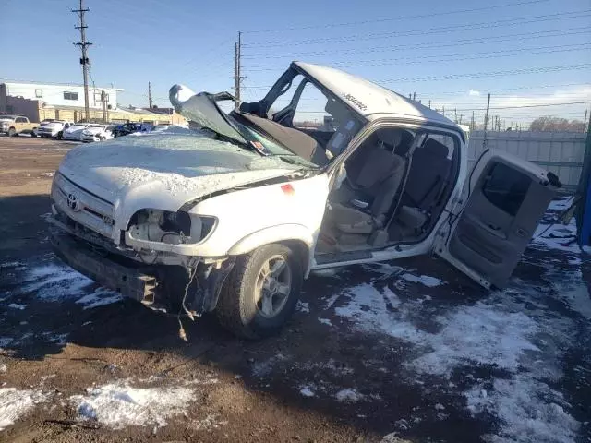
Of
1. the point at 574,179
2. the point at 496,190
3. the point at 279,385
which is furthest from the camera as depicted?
the point at 574,179

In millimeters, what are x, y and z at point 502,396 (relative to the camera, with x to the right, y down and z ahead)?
(1442, 1217, 3275)

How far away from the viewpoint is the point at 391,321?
14.4ft

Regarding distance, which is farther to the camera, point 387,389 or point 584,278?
point 584,278

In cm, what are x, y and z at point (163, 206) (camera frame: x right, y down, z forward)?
(-87, -10, 313)

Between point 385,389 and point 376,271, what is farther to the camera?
point 376,271

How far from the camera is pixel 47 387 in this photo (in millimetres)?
3018

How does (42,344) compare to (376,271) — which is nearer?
(42,344)

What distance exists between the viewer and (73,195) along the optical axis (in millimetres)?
3586

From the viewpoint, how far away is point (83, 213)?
11.4 ft

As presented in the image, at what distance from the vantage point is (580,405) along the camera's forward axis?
3211mm

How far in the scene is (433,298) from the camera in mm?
5102

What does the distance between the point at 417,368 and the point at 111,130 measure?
104 feet

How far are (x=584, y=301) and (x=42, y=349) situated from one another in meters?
5.39

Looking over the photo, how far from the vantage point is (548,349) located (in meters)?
4.05

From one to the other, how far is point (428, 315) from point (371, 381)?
1.47m

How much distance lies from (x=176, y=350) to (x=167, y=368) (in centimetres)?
26

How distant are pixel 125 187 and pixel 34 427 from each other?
5.10ft

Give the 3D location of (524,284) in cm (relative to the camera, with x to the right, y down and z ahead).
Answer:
(280, 77, 574)

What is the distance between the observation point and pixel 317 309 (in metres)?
4.54

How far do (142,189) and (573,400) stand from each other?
131 inches

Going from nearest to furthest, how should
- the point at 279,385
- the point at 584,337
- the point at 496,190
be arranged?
the point at 279,385 < the point at 584,337 < the point at 496,190

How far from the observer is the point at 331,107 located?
16.0ft
